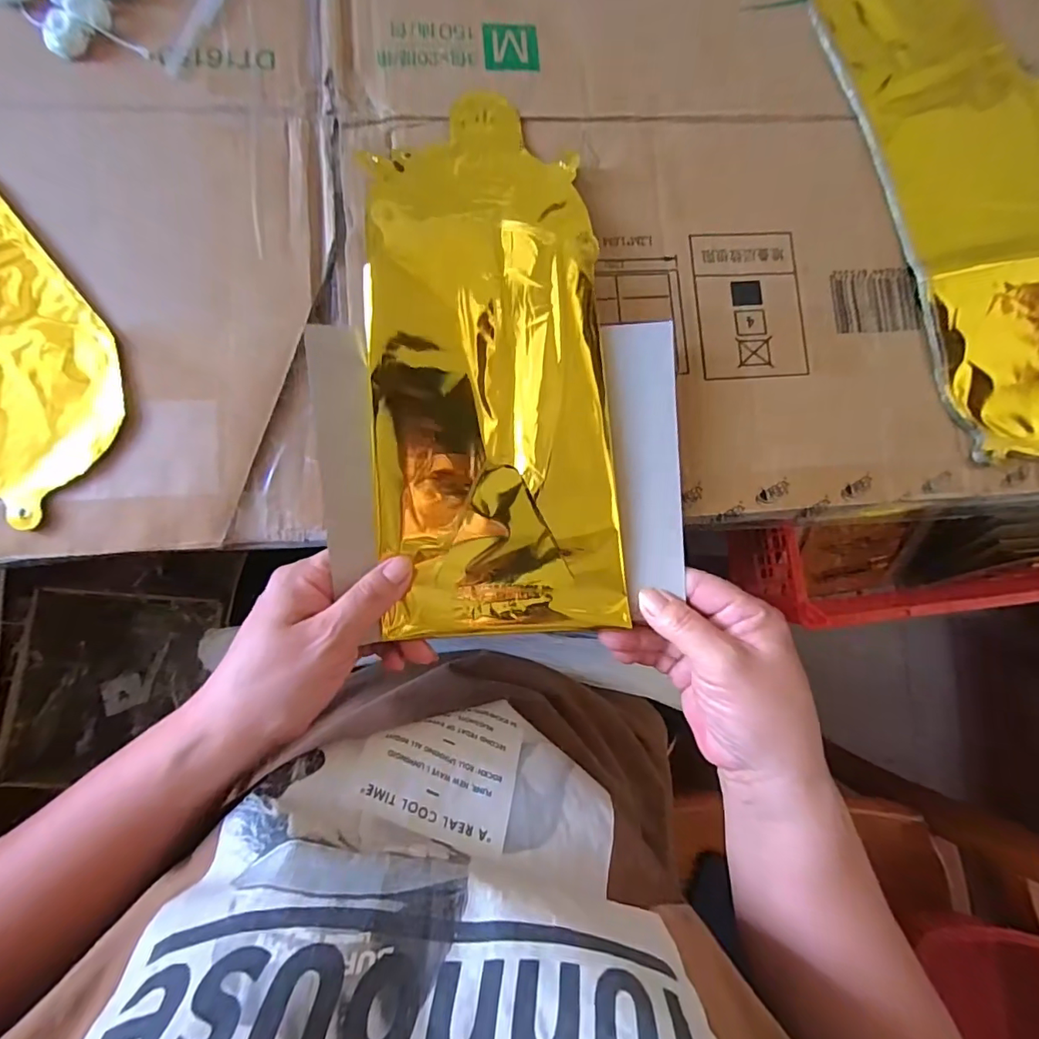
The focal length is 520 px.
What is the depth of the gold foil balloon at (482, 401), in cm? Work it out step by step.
Edge pixels: (475, 94), (506, 632)
Physical size ≈ 29.4 cm
Size in the image = √((506 − 475)² + (632 − 94)²) = 539 px
Distance = focal length × physical size / size in the image = 520 × 29.4 / 539 = 28.4 cm
